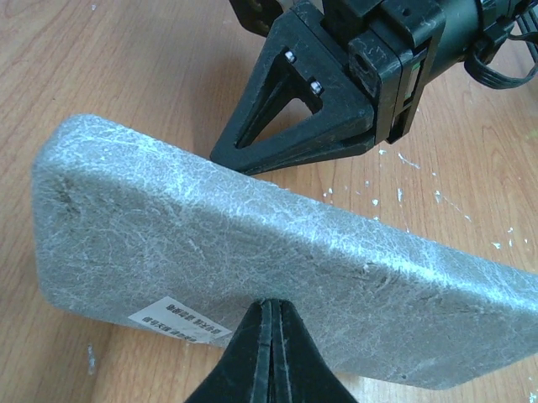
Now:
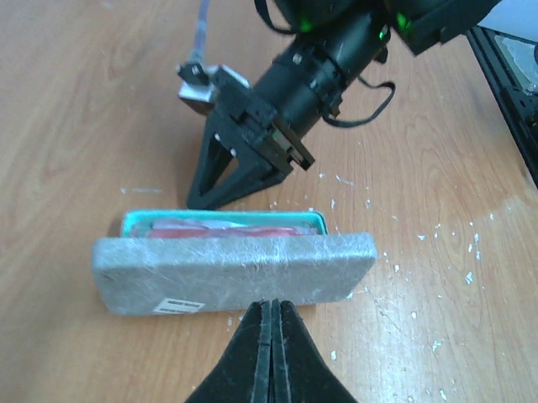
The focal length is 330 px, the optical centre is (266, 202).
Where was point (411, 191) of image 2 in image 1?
[479, 181]
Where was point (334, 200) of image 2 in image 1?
[400, 189]
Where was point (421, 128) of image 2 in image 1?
[477, 98]
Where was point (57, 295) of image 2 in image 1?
out of view
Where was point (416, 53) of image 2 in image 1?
moved
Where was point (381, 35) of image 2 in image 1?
moved
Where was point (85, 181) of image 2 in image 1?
[16, 129]
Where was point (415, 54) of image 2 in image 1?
moved
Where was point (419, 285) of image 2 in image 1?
hidden
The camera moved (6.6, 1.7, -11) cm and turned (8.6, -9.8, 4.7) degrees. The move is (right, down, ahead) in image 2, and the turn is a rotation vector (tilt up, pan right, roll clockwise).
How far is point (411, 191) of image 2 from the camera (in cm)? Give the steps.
Same point in image 1: (479, 181)
Lens distortion: small
Corrected for the turn = (479, 181) rotated by (-8.6, 9.8, -4.7) degrees = (568, 209)
Parallax in x = 568 - 411 = 157 px
Pixels from centre = 568 - 266 = 302 px
Depth = (focal length * move right - pixels from centre * move ahead) / parallax = (330 * 6.6 - 302 * (-11)) / 157 = (2178 - (-3322)) / 157 = 5500 / 157 = 35.0 cm
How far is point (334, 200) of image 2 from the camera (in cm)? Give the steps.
Same point in image 1: (400, 189)
Lens distortion: small
Corrected for the turn = (400, 189) rotated by (-8.6, 9.8, -4.7) degrees = (472, 225)
Parallax in x = 472 - 334 = 138 px
Pixels from centre = 472 - 266 = 206 px
Depth = (focal length * move right - pixels from centre * move ahead) / parallax = (330 * 6.6 - 206 * (-11)) / 138 = (2178 - (-2266)) / 138 = 4444 / 138 = 32.2 cm
